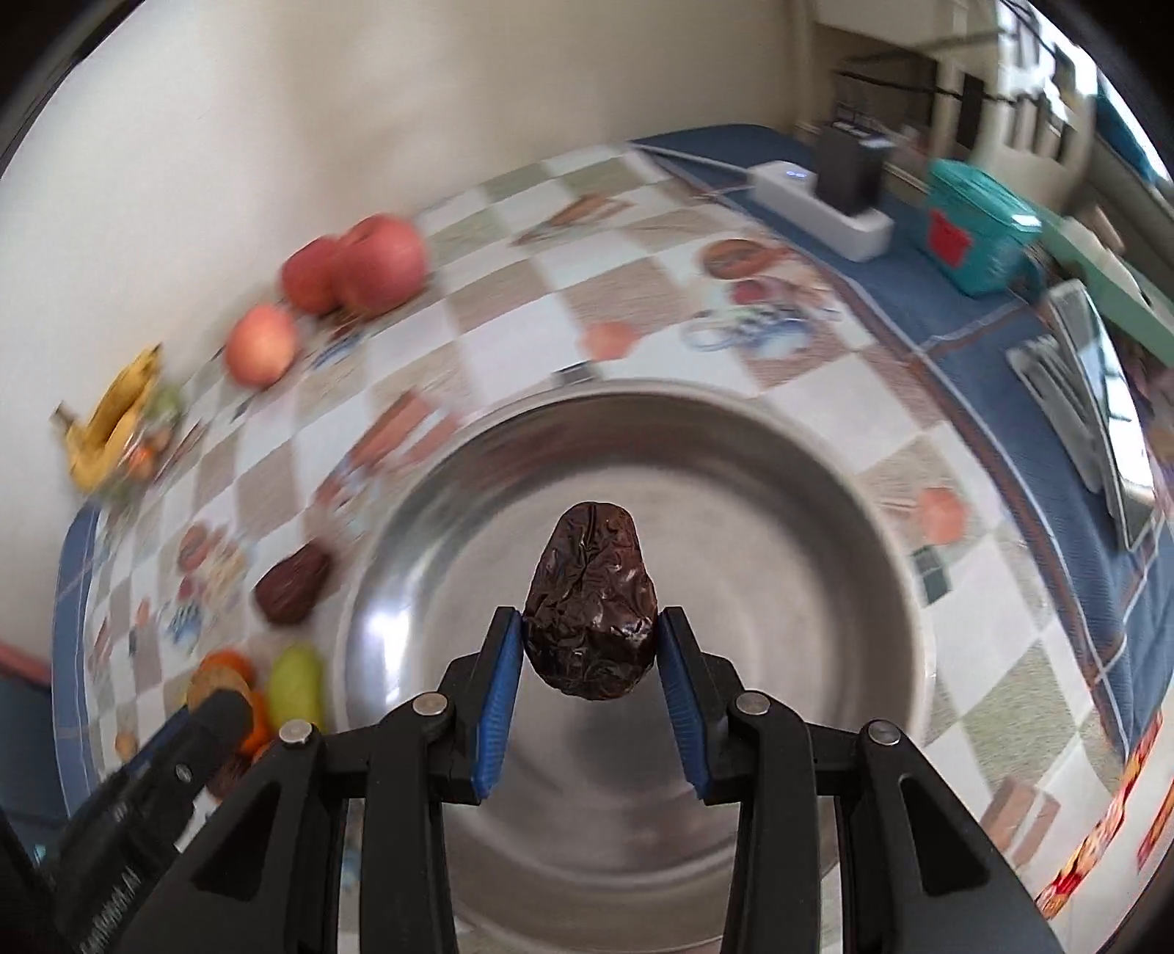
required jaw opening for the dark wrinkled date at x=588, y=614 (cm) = 3.4
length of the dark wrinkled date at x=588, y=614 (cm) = 5.6
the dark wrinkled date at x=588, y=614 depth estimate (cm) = 11.0
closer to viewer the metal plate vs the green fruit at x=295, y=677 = metal plate
